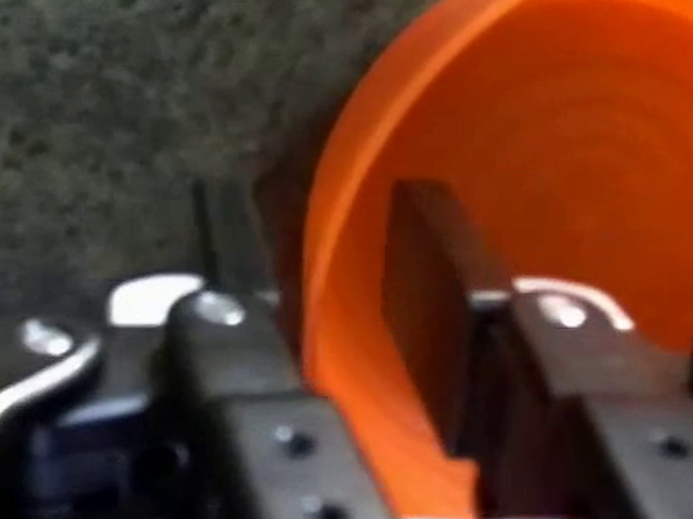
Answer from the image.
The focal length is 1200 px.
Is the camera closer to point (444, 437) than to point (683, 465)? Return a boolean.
False

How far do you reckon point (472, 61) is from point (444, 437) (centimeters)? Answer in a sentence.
The direct distance between point (472, 61) and point (444, 437) works out to 7.7 centimetres.

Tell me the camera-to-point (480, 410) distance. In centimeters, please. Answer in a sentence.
The estimated depth of point (480, 410) from the camera is 14.3 centimetres.

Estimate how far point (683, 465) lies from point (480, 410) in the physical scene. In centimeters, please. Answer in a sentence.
Measured point to point, point (480, 410) and point (683, 465) are 4.0 centimetres apart.

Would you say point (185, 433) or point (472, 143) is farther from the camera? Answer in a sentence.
As for point (185, 433) and point (472, 143), the farther away is point (472, 143).

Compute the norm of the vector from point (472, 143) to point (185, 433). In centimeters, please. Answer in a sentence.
The Euclidean distance from point (472, 143) to point (185, 433) measures 11.0 centimetres.

